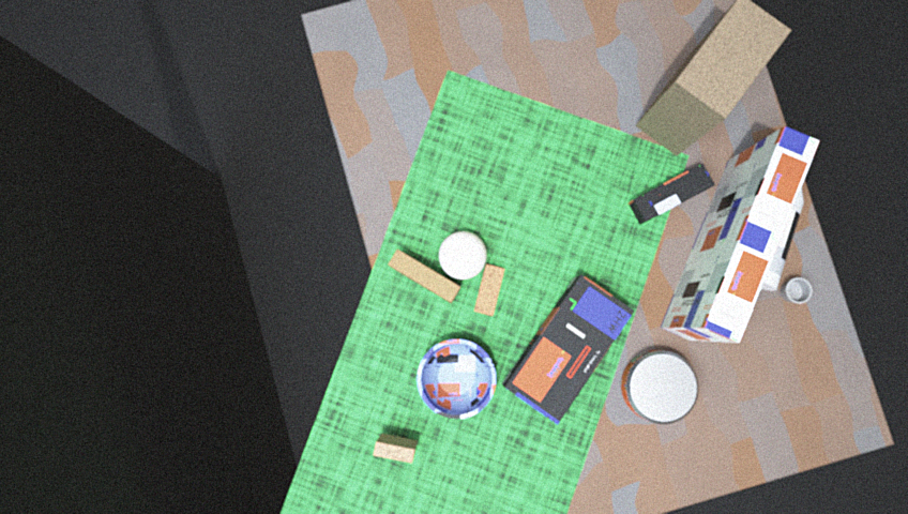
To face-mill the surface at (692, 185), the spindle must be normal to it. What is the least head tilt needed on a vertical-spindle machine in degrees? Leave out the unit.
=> 0
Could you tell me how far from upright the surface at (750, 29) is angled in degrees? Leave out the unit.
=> 90
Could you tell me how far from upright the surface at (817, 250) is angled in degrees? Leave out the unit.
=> 90
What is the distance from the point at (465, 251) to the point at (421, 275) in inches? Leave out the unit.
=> 2.3
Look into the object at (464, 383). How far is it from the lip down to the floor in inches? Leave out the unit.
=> 1.6
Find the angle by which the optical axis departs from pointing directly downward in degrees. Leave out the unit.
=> 5
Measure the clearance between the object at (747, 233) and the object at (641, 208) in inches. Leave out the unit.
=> 0.4
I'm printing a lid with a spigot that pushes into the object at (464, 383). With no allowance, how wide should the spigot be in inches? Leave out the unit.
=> 3.2
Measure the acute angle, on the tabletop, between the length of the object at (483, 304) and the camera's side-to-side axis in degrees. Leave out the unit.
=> 76
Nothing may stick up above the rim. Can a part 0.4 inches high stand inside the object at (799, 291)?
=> Yep
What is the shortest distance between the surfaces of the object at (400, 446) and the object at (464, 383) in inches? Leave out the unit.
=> 1.7
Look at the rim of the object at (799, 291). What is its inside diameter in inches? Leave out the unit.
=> 1.1
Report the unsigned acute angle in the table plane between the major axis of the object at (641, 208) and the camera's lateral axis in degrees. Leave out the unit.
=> 28
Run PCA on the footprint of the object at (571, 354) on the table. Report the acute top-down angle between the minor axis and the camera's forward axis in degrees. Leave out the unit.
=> 55
